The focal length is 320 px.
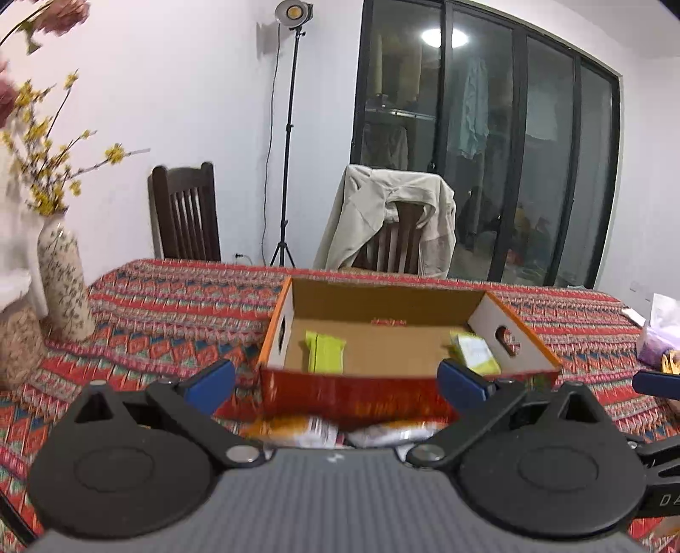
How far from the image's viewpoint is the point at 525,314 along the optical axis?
1.838 ft

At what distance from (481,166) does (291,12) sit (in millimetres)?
1807

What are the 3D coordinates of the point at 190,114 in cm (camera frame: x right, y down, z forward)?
(-47.7, -55.1, 85.1)

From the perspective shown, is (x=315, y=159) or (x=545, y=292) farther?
(x=315, y=159)

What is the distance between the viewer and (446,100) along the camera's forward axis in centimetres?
173.7

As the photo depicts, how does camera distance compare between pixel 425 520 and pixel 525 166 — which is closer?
pixel 425 520

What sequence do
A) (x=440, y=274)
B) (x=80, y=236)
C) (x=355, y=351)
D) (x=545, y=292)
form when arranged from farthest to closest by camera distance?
(x=440, y=274), (x=545, y=292), (x=80, y=236), (x=355, y=351)

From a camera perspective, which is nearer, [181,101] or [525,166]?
[181,101]

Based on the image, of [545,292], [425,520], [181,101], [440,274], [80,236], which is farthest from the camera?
[440,274]

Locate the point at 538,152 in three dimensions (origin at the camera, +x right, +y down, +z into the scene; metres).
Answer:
(1.487, -0.958, 1.840)

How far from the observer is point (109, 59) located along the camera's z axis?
16.04 inches

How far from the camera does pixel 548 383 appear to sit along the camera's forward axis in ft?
0.916

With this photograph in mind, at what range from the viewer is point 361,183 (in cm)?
124.7

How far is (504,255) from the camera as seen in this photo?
6.815 feet

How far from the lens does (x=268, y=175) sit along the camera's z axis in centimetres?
166.9

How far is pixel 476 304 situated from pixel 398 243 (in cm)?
88.0

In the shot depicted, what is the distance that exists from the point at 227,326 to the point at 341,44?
185.4 cm

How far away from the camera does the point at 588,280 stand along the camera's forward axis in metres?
2.190

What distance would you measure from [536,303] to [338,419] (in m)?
0.559

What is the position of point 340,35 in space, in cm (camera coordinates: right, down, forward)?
(2.5, -149.8, 148.8)

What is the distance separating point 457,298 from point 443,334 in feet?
0.200

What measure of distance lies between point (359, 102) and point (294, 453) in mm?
2049

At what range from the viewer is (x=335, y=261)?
1.300 m
